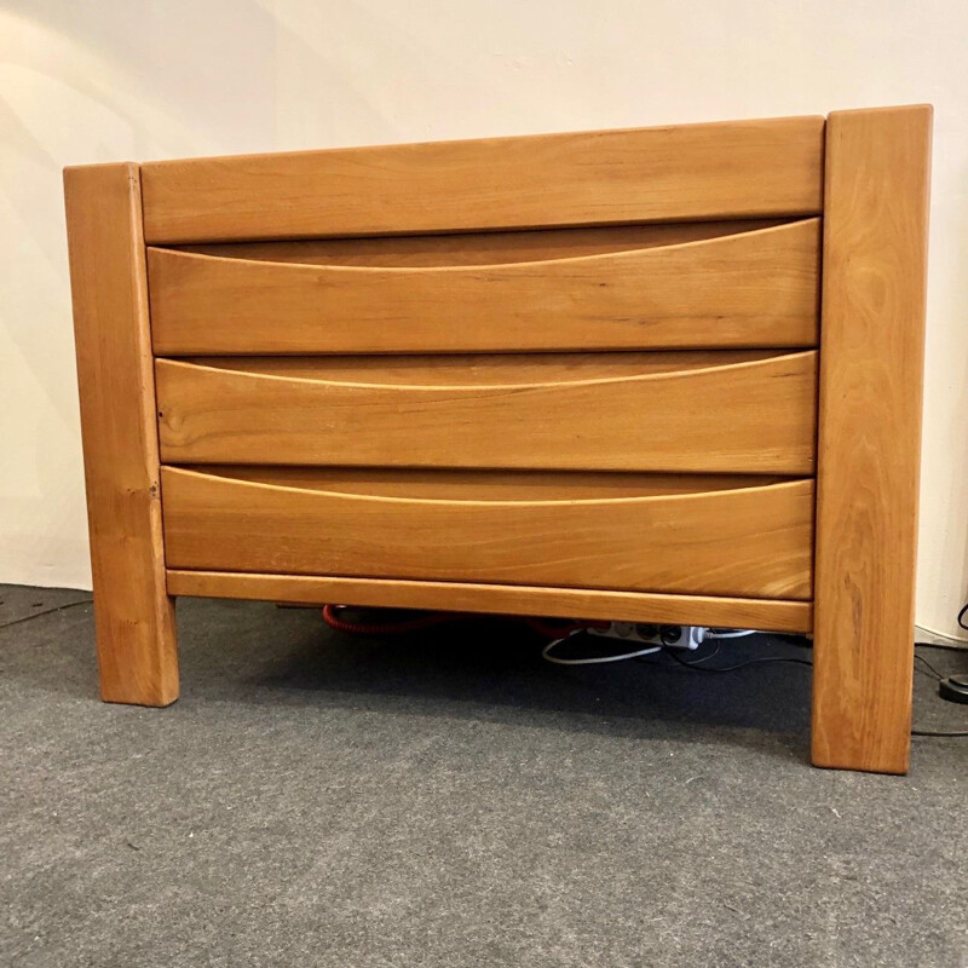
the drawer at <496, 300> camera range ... 183 cm
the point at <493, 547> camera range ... 187 cm
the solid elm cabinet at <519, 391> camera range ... 184 cm
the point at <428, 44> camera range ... 246 cm
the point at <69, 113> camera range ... 269 cm
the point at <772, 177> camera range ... 173 cm
